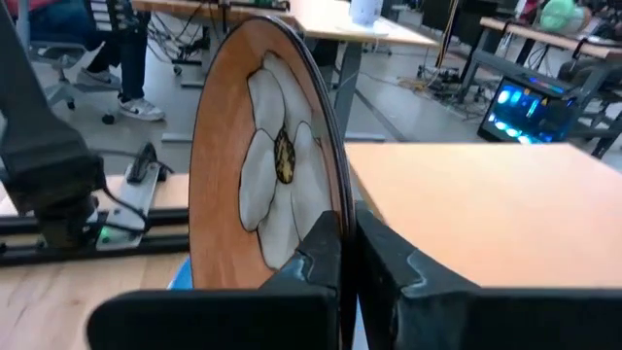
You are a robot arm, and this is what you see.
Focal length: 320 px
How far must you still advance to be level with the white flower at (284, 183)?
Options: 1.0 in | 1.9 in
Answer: 1.9 in
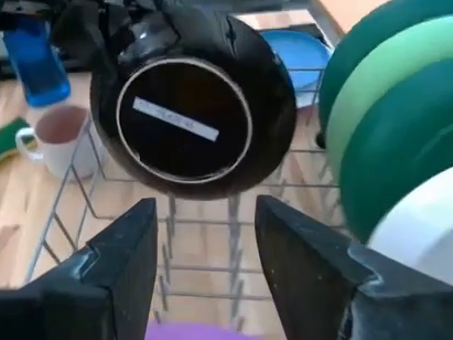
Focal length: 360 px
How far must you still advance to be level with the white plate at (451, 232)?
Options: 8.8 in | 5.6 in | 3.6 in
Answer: 5.6 in
